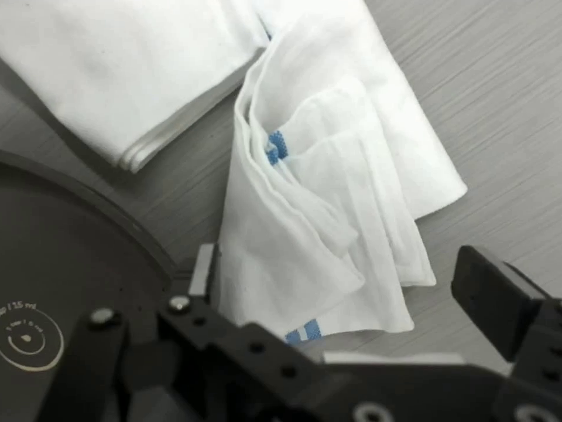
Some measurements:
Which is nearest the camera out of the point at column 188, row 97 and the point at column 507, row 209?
the point at column 188, row 97

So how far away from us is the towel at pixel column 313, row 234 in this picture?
24.3 cm

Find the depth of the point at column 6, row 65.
26.1 cm

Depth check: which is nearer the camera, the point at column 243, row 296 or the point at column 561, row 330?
the point at column 561, row 330

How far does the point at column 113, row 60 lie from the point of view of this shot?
23.6 cm

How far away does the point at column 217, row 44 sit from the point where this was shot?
23.2 cm

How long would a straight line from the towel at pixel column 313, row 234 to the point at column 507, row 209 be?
13.6 cm

